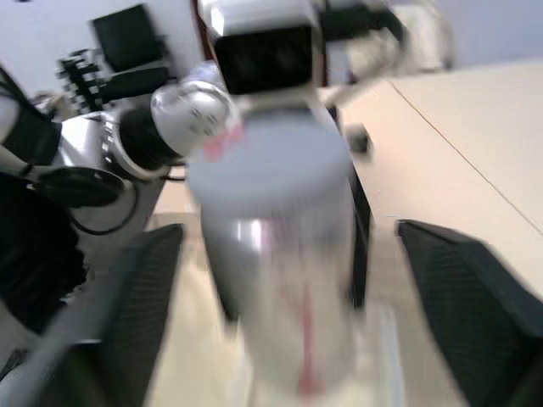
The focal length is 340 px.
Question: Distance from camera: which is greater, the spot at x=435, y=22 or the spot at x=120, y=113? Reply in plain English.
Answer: Of the spot at x=435, y=22 and the spot at x=120, y=113, the one with the larger depth is the spot at x=435, y=22.

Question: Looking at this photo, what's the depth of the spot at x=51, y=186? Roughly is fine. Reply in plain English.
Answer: As far as I can tell, the spot at x=51, y=186 is 0.28 m from the camera.

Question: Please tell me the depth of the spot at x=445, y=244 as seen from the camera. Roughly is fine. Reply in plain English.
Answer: The estimated depth of the spot at x=445, y=244 from the camera is 0.08 m.

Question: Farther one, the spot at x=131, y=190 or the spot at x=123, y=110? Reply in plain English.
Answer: For the spot at x=131, y=190 versus the spot at x=123, y=110, the deeper object is the spot at x=131, y=190.

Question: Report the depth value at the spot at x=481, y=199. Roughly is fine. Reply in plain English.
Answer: The range from the camera to the spot at x=481, y=199 is 0.36 m.

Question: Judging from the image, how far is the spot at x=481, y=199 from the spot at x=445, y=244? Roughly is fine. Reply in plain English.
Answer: The segment joining the spot at x=481, y=199 and the spot at x=445, y=244 has a length of 0.35 m.

